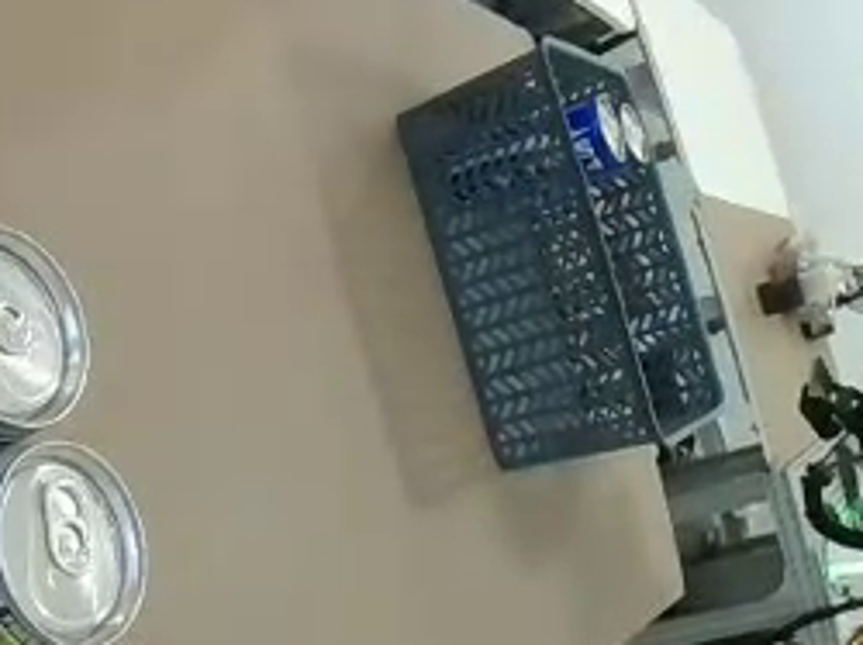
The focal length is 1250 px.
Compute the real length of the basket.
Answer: 28.5cm
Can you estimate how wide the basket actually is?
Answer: 17.9cm
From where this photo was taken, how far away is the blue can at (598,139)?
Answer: 86.3cm
